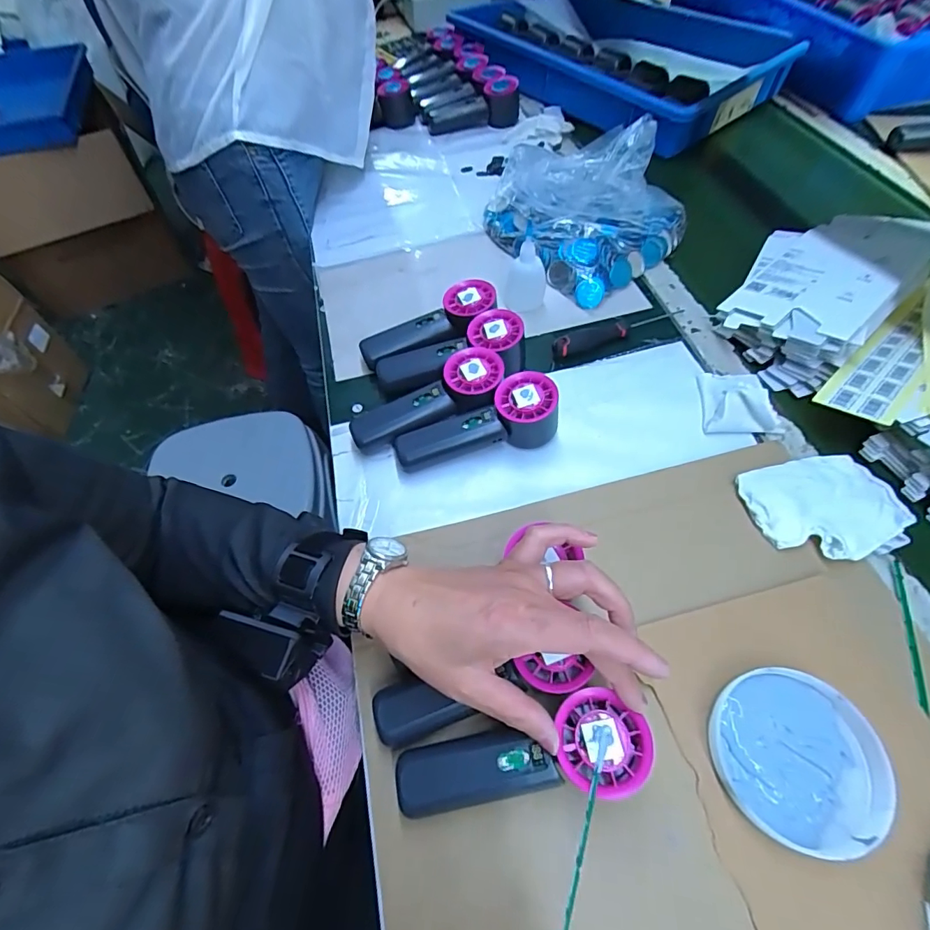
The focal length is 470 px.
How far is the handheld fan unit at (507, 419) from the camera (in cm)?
44.1
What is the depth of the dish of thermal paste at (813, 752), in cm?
30.5
